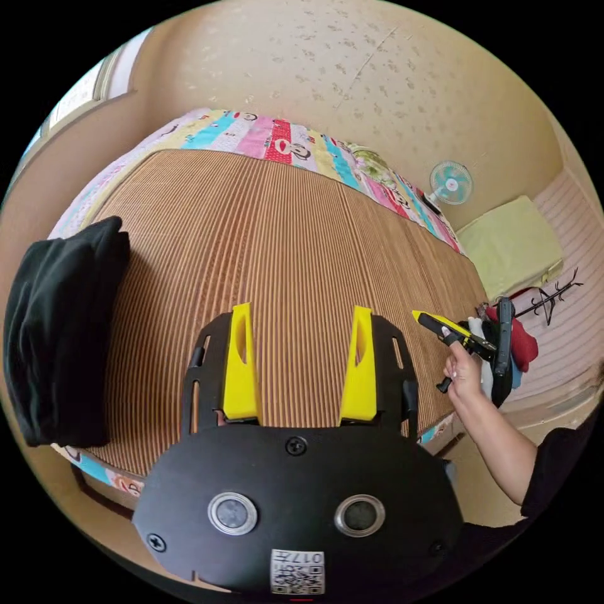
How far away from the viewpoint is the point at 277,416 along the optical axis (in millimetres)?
218

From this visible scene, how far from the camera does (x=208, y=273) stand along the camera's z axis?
260 millimetres

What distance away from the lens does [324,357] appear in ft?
0.91

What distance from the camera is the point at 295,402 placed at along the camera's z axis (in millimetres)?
235

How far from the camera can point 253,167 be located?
41.8 centimetres

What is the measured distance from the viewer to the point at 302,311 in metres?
0.29

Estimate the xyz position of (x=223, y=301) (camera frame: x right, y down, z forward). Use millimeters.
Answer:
(-122, -12, 254)

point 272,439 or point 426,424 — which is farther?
point 426,424

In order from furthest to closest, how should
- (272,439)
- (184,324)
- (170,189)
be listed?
1. (170,189)
2. (184,324)
3. (272,439)

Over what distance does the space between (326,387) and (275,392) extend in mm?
80

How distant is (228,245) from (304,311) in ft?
0.59

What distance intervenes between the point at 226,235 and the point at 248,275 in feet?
0.33

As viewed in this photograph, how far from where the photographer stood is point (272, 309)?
10.85 inches

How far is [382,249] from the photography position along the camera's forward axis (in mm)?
476

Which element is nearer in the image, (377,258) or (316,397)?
(316,397)

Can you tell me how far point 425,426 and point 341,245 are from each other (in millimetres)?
471

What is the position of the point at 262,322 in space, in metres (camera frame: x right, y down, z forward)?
(-0.062, 0.021, 0.262)

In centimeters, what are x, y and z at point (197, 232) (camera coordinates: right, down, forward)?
(-19.8, -14.2, 27.7)

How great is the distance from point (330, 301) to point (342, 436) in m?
0.28

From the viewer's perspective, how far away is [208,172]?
13.63 inches

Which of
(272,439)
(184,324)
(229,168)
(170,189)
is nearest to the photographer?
(272,439)

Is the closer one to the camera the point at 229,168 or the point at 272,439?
the point at 272,439

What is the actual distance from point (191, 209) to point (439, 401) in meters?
0.73
